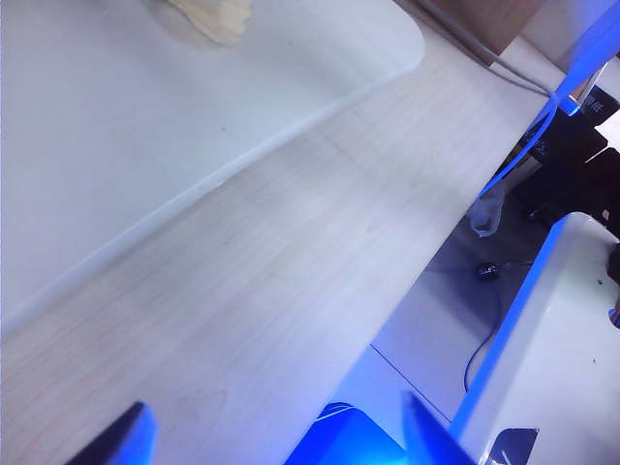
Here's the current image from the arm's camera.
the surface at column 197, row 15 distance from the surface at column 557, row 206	1.52 m
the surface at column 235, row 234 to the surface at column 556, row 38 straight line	0.53 m
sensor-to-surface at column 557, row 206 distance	1.53 m
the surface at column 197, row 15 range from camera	0.33 m
